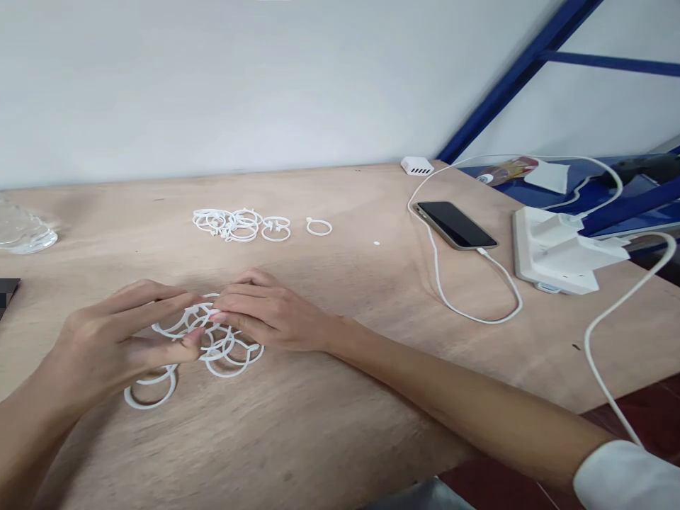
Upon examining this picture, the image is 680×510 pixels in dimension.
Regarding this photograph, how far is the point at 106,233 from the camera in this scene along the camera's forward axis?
0.25 m

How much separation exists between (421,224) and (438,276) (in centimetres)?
15.8

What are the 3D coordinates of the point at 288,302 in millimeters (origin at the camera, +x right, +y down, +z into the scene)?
(-49, 58, 199)

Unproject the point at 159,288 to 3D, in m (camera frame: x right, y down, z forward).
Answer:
(-0.151, 0.039, 0.151)

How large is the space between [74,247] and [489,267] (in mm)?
629

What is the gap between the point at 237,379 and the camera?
19.6cm

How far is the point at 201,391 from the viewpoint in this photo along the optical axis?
7.07 inches

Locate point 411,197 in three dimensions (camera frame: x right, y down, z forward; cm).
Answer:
(13.6, -16.0, 51.9)

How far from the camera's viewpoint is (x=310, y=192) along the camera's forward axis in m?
0.44

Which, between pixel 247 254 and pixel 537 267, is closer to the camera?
pixel 247 254

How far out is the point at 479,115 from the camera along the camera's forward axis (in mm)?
619

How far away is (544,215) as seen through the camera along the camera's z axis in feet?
1.60

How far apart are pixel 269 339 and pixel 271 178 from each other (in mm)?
419

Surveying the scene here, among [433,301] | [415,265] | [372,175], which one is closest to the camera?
[433,301]

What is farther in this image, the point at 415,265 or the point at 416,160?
the point at 416,160

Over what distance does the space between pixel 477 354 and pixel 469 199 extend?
0.41 metres

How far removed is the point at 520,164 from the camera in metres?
0.71

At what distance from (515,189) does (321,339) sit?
0.85 metres

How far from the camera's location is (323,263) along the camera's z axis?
32.7 centimetres

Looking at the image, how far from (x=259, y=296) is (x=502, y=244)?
0.43 meters

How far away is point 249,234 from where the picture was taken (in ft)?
1.06

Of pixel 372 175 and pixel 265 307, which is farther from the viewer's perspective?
pixel 372 175

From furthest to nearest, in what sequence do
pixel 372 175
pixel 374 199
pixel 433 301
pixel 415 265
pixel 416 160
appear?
pixel 416 160 → pixel 372 175 → pixel 374 199 → pixel 415 265 → pixel 433 301
